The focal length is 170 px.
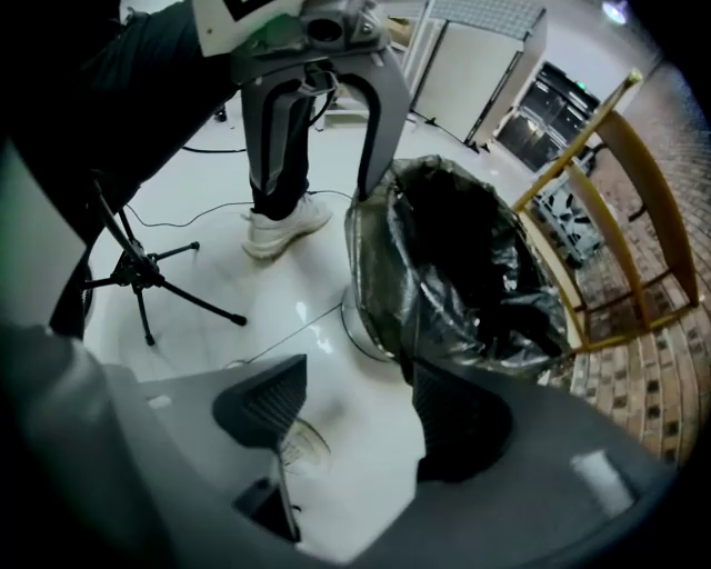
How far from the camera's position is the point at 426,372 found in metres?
0.073

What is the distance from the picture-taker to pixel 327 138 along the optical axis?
75.3 centimetres

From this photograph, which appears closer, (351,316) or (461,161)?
(351,316)

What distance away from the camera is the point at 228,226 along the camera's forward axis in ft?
1.314

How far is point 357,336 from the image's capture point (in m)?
0.358

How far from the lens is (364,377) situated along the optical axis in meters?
0.329

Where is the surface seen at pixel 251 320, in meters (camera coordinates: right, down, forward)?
(-0.230, 0.094, 0.323)

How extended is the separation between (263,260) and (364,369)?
0.351 metres

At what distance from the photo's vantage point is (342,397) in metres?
0.302

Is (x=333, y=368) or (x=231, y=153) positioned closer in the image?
(x=333, y=368)

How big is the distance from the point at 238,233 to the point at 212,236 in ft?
0.260

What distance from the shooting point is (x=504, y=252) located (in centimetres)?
20.8

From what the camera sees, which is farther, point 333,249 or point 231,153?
point 231,153

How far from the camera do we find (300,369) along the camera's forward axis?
0.276 feet

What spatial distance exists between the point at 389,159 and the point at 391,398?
0.416 metres

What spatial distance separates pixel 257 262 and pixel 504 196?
1.687 meters

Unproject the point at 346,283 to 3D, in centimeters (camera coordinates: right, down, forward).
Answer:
(-2.8, 1.6, 41.1)
